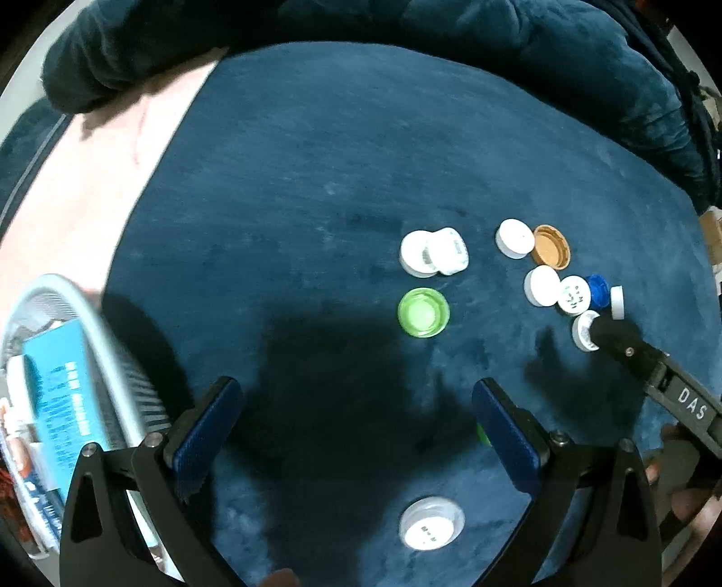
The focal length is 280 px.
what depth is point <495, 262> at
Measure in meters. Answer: 0.179 meters
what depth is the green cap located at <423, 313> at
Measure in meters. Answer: 0.160 meters
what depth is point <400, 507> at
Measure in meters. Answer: 0.133 meters
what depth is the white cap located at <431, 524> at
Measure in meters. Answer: 0.120 meters
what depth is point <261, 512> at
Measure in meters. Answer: 0.129 meters
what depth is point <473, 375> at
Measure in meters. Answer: 0.158 meters
